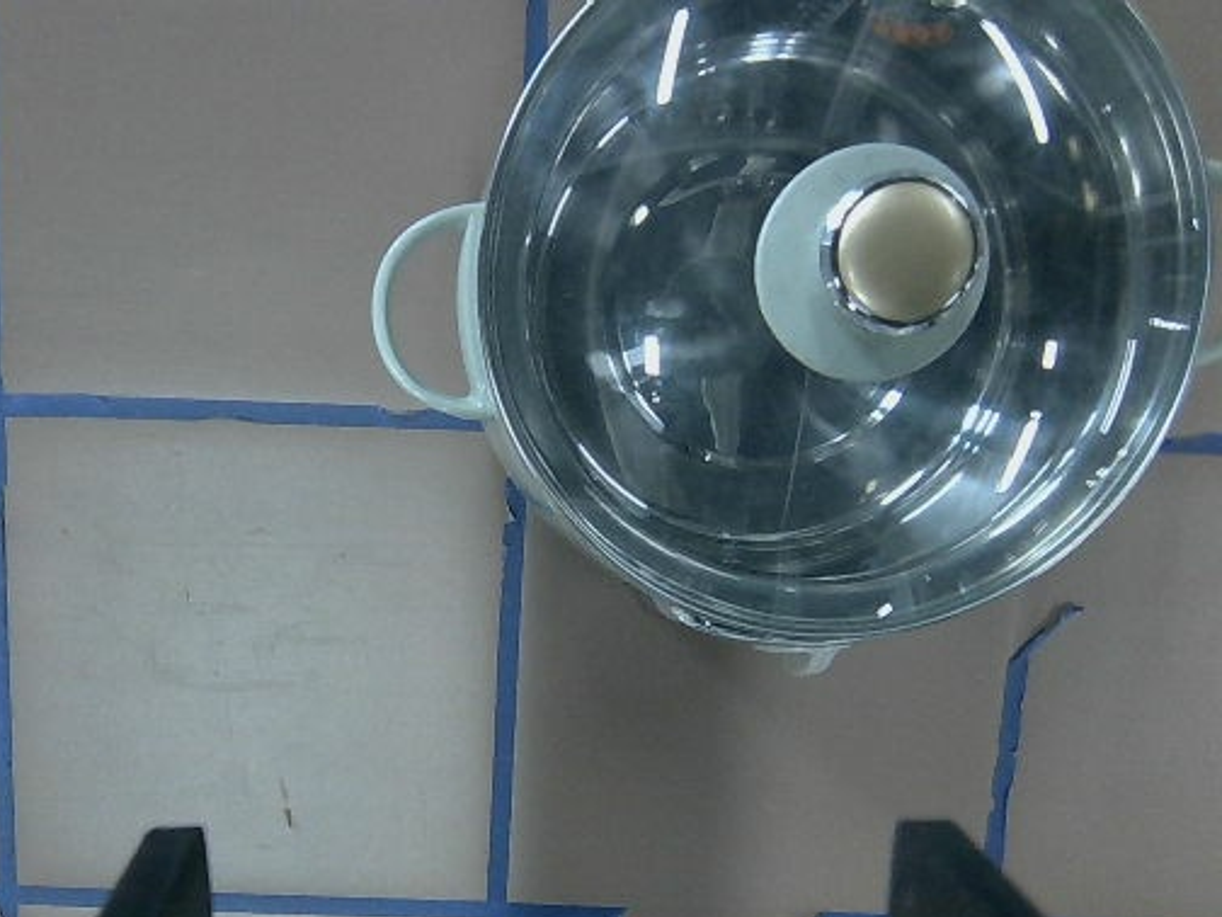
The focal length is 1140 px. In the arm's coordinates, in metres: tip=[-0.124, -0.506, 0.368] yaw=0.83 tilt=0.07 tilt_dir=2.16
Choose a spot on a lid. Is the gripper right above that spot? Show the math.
Lid: at (842, 272)
Going straight down, the gripper lands at: (496, 553)
Gap right in the image ≈ 0.092 m
Gap up in the image ≈ 0.099 m
Image right, in the arm's axes = (cos(yaw), sin(yaw)) = (cos(0.83), sin(0.83)) = (0.675, 0.738)
Image up, in the arm's axes = (-sin(yaw), cos(yaw)) = (-0.738, 0.675)
Move = gap right × image right + gap up × image up = 0.092 × (0.675, 0.738) + 0.099 × (-0.738, 0.675) = (-0.011, 0.135) m
Goal = tip + move = (-0.124, -0.506) + (-0.011, 0.135) = (-0.135, -0.371) m
Length of the move = √((-0.011)² + 0.135²) = 0.135 m
Lined up (within 0.02 m)? 0.135 ≥ 0.02, so no
